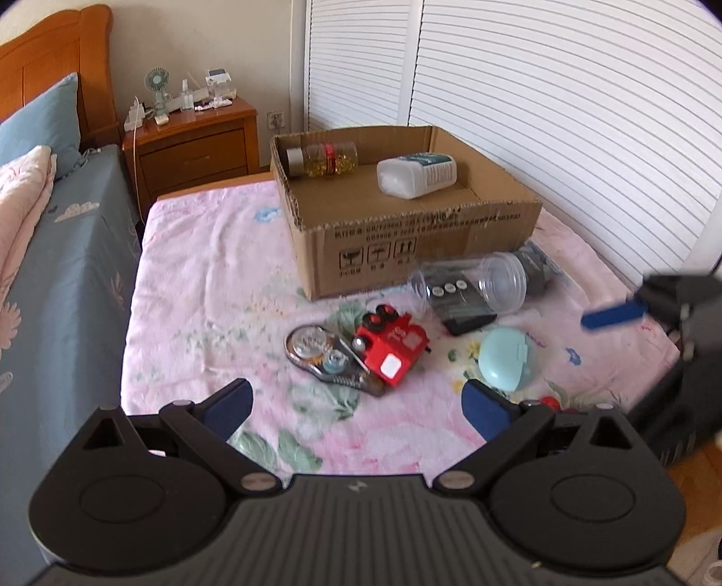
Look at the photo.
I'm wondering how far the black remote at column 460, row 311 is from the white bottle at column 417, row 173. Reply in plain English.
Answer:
The direct distance between the white bottle at column 417, row 173 and the black remote at column 460, row 311 works out to 0.173m.
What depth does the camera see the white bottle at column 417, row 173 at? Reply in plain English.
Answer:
In this image, the depth of the white bottle at column 417, row 173 is roughly 0.365m.
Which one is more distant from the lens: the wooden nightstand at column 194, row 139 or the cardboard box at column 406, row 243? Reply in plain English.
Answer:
Ranking the wooden nightstand at column 194, row 139 and the cardboard box at column 406, row 243 by depth, the farther comes out as the wooden nightstand.
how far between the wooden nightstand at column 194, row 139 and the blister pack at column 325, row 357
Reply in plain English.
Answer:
The blister pack at column 325, row 357 lies at a distance from the wooden nightstand at column 194, row 139 of about 1.038m.
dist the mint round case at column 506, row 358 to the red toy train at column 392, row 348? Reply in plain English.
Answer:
distance from the mint round case at column 506, row 358 to the red toy train at column 392, row 348 is roughly 0.093m
